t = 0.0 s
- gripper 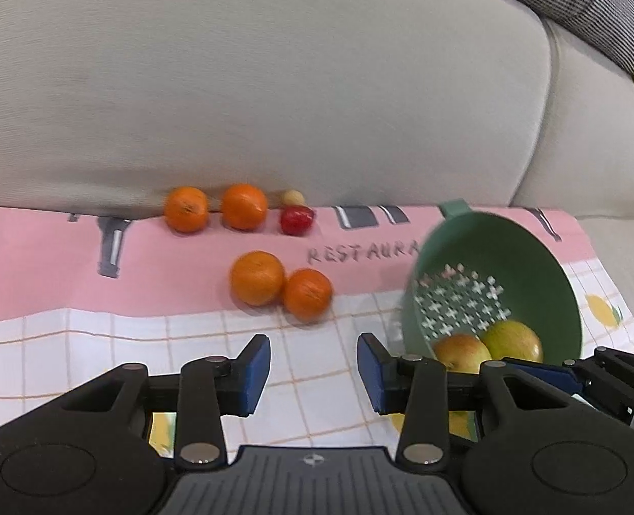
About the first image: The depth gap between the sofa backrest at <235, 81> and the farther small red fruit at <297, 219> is 2.5 inches.
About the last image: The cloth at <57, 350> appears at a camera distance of 9.4 inches.
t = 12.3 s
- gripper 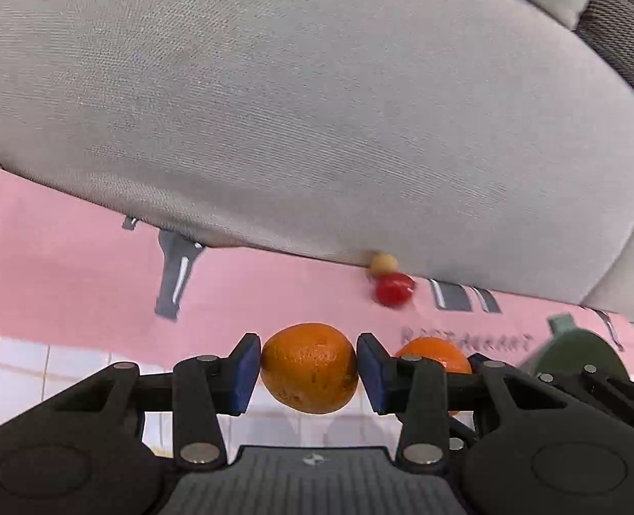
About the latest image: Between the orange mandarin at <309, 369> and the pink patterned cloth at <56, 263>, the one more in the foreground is the orange mandarin.
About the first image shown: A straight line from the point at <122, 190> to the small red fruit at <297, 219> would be 7.3 inches long.
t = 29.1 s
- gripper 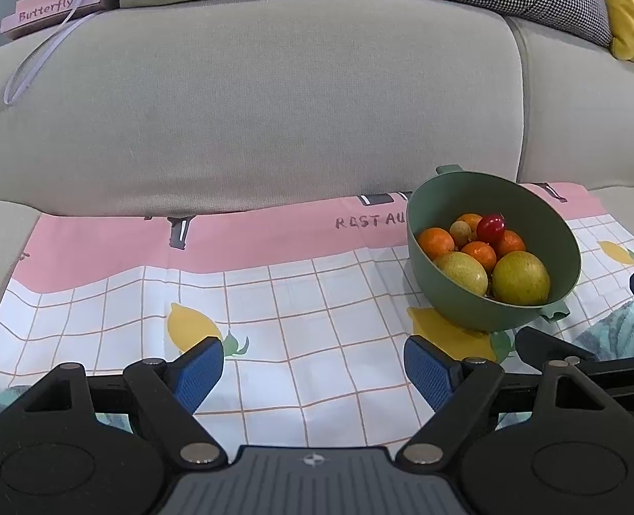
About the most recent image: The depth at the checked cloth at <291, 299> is 15.3 inches.
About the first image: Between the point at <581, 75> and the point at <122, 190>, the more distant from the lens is the point at <581, 75>.
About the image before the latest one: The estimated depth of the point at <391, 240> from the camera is 13.6 inches.
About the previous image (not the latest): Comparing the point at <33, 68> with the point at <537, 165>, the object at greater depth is the point at <537, 165>.
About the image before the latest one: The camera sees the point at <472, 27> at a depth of 9.9 inches.
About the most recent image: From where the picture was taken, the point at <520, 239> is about 15.8 inches away.
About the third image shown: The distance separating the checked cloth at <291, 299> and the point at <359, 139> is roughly 9.8 inches.
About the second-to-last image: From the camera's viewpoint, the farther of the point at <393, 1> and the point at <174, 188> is the point at <174, 188>.
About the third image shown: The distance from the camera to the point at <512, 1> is 18.7 inches.
